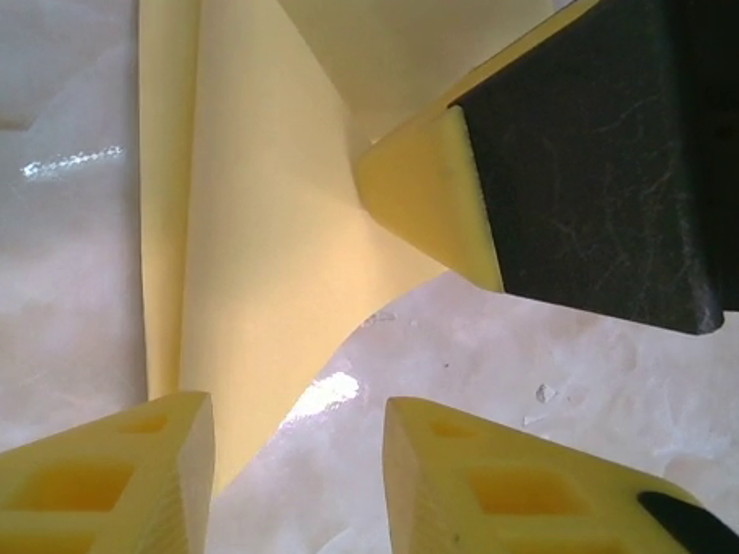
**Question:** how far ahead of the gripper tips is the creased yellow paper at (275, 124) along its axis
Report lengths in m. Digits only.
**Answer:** 0.078

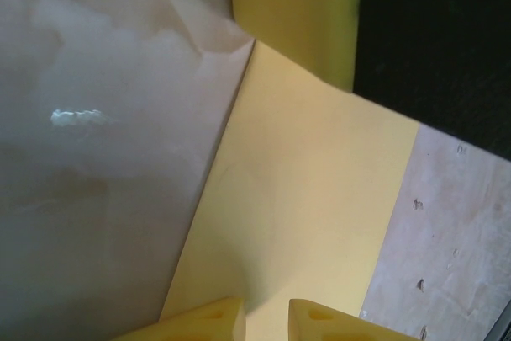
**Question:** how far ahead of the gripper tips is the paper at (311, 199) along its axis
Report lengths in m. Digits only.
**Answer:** 0.025

